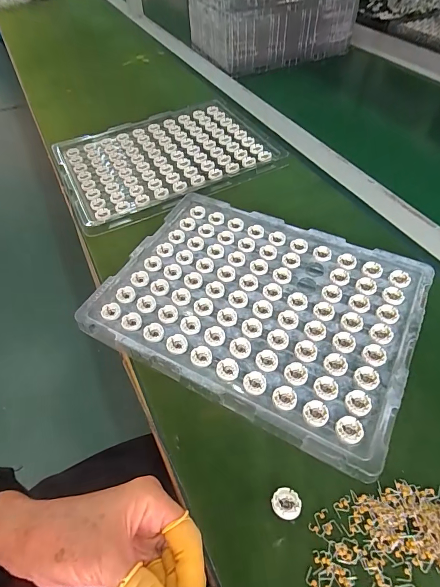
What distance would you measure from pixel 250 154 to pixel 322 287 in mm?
304

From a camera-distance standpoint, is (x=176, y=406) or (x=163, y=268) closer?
(x=176, y=406)

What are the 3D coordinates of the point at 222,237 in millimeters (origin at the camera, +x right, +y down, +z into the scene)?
(4, -76, 469)

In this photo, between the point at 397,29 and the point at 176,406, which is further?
the point at 397,29

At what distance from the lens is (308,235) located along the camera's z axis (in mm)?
452

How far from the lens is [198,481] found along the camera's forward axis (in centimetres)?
30.2

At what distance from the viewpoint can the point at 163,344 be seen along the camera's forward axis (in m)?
0.377

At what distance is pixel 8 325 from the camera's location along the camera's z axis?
156.0 cm

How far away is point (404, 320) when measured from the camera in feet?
1.220

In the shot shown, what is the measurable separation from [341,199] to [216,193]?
192 mm

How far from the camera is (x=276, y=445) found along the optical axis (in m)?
0.315

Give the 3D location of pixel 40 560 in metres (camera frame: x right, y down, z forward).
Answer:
(-0.108, 0.161, 0.207)

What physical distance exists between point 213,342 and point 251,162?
0.342m

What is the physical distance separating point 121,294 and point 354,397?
28.0 cm

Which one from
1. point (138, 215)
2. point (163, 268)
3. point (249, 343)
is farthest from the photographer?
point (138, 215)

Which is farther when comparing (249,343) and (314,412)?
(249,343)

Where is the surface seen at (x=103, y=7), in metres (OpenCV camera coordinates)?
(-0.422, -1.038, 1.249)

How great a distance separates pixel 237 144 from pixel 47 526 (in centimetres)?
58.0

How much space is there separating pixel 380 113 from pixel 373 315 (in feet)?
2.876

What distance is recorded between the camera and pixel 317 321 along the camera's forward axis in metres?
0.379

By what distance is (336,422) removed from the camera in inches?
12.35

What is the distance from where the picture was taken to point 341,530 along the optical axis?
27.4cm

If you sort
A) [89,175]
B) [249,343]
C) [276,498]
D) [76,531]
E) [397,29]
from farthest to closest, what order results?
[397,29]
[89,175]
[249,343]
[276,498]
[76,531]
